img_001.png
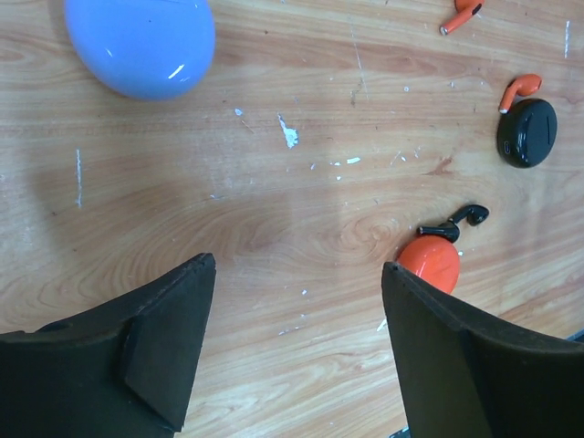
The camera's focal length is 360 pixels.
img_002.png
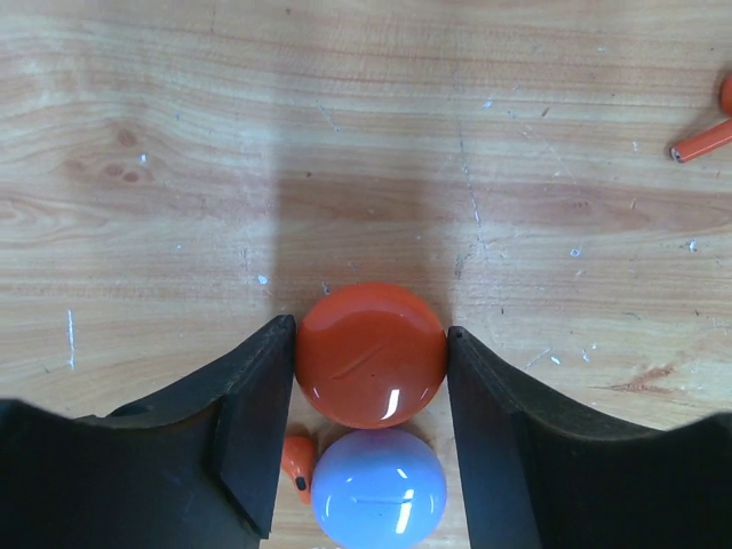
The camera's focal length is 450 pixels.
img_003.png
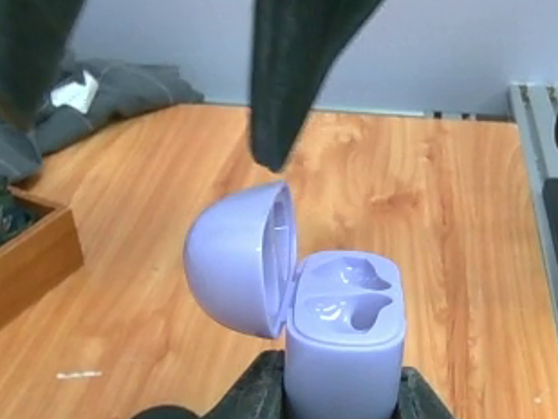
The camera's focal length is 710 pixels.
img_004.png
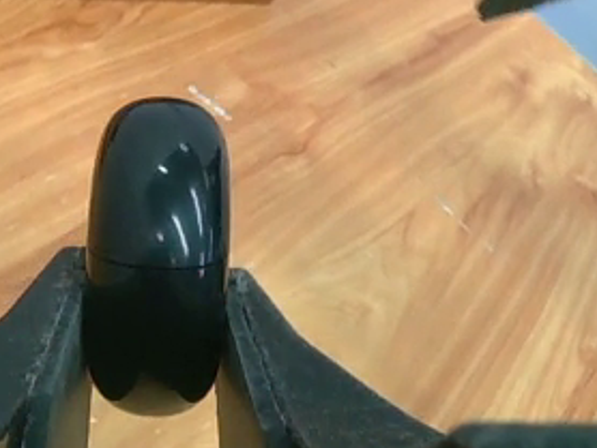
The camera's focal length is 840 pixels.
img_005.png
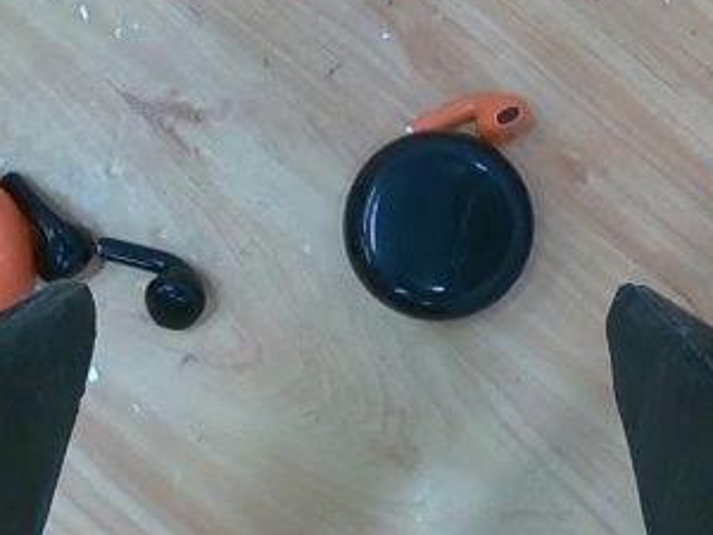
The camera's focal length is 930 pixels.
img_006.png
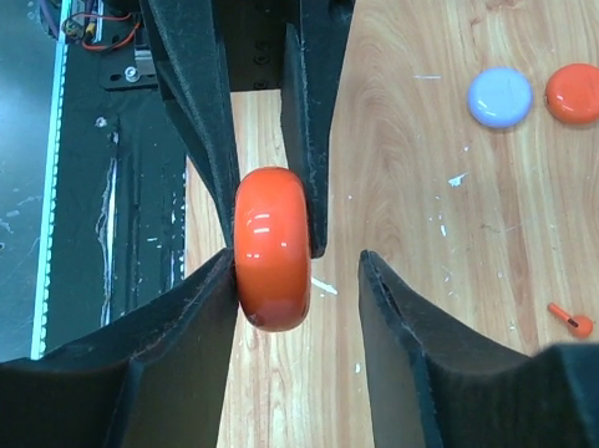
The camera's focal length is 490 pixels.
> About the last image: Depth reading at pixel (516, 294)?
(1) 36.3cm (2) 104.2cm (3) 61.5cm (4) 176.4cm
(1) 36.3cm
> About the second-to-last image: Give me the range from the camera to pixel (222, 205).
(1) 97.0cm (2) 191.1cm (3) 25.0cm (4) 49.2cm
(3) 25.0cm
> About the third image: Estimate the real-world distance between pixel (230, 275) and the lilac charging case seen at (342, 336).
2.1cm
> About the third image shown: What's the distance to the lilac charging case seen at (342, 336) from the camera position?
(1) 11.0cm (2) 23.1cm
(1) 11.0cm
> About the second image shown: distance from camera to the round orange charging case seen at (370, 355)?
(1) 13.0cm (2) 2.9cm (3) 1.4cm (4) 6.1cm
(1) 13.0cm
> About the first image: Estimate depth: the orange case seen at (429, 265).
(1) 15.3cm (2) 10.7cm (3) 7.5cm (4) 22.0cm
(4) 22.0cm
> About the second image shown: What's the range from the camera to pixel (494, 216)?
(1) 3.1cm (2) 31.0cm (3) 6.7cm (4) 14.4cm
(4) 14.4cm
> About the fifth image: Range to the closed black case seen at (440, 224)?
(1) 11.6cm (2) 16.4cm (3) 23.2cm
(3) 23.2cm
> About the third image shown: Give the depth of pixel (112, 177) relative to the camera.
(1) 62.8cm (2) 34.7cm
(1) 62.8cm
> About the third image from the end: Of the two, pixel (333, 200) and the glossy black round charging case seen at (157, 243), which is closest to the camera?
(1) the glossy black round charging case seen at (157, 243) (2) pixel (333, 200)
(1) the glossy black round charging case seen at (157, 243)
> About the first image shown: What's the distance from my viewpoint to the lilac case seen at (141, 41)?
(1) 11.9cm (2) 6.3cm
(1) 11.9cm
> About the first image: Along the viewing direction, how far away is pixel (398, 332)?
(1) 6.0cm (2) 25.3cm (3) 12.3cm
(3) 12.3cm
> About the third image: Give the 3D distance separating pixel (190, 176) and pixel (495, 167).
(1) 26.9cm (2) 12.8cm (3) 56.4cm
(1) 26.9cm
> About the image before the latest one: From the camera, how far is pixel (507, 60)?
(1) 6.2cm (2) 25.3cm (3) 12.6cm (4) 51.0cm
(2) 25.3cm
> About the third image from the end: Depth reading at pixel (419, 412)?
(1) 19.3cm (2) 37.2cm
(2) 37.2cm
